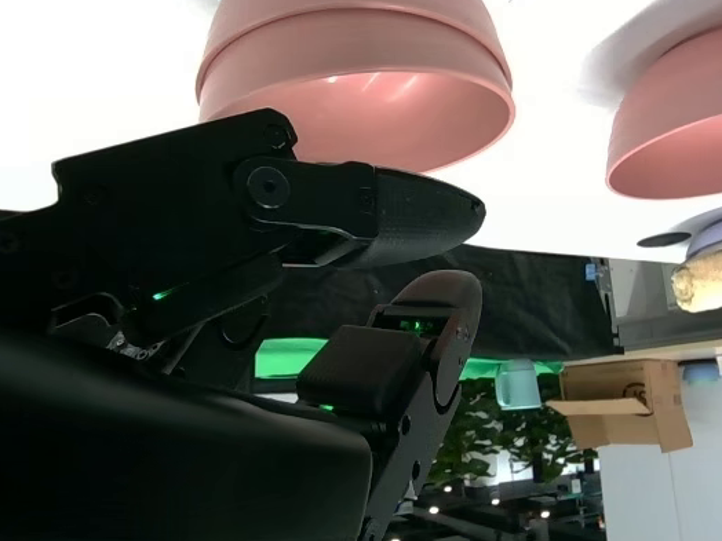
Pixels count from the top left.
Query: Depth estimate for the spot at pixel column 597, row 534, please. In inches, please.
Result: 156.7
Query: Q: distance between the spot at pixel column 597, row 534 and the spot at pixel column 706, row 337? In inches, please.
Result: 129.8
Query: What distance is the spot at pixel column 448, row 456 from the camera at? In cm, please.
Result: 326.3
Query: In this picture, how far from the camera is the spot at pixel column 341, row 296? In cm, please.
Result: 78.7
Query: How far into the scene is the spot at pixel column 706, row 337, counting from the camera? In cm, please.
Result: 140.6
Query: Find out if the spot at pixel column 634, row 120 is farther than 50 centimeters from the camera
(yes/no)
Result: No
